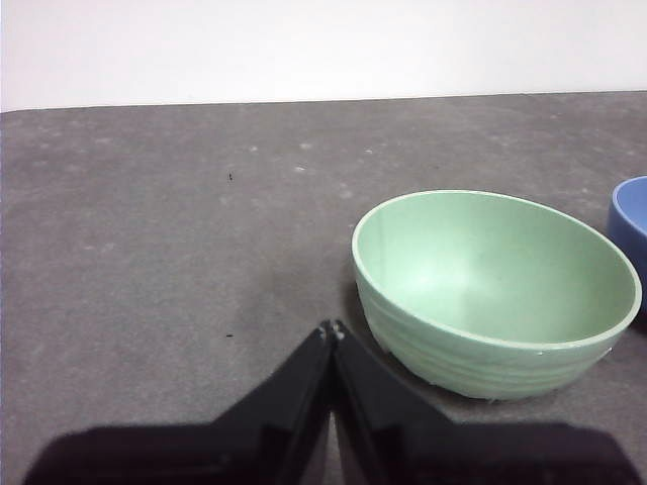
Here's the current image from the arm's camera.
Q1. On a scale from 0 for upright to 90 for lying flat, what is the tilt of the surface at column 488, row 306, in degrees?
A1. Around 67 deg.

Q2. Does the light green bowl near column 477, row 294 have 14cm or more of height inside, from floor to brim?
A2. Nope.

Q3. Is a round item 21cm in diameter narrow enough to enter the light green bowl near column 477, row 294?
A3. Nope.

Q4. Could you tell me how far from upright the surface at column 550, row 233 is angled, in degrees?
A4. Around 22 deg.

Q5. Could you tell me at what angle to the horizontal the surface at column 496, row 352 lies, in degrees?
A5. Around 80 deg.

